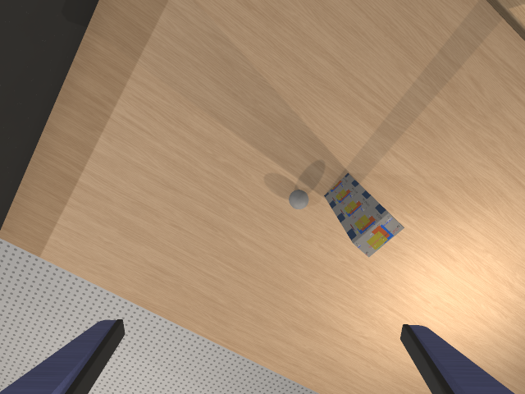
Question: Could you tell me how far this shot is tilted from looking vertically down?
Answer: 21 deg

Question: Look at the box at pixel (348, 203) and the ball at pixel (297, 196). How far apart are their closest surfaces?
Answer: 3.8 cm

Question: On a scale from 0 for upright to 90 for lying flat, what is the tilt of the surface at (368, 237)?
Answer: 89 deg

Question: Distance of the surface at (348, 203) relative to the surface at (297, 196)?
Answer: 11.0 cm

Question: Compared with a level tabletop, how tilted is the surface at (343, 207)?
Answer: 90 deg

